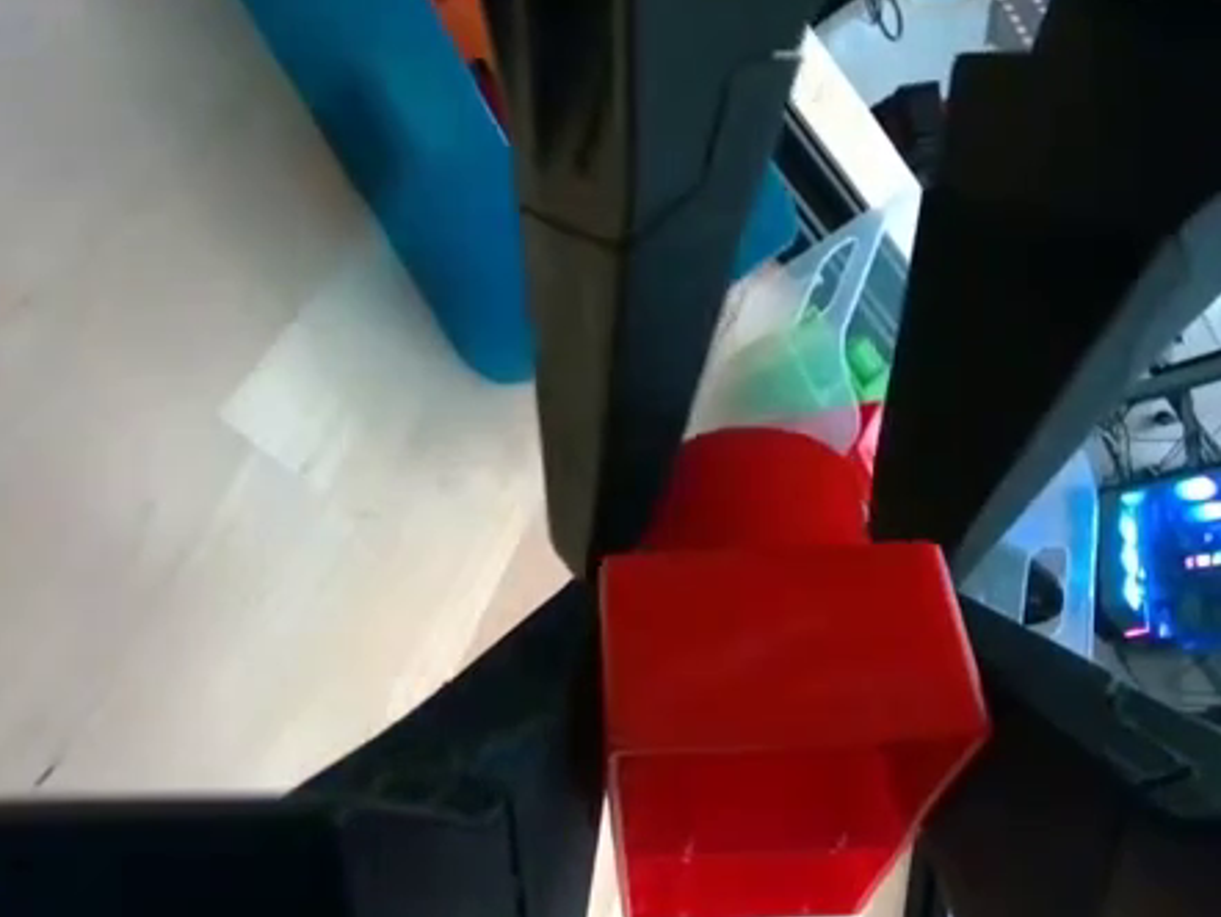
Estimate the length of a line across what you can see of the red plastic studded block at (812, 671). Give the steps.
Real size ≈ 3.1 cm
Edge pixels: (606, 684), (970, 662)
Size in the image = √((970 - 606)² + (684 - 662)²) = 365 px
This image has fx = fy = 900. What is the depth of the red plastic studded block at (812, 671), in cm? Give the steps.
Distance from the camera = focal length × real size / size in the image = 900 × 3.1 / 365 = 7.6 cm
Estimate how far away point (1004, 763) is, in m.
0.073
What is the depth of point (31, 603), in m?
0.191
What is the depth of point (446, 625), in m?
0.262
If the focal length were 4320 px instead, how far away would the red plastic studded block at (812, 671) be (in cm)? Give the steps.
Distance from the camera = focal length × real size / size in the image = 4320 × 3.1 / 365 = 36.7 cm
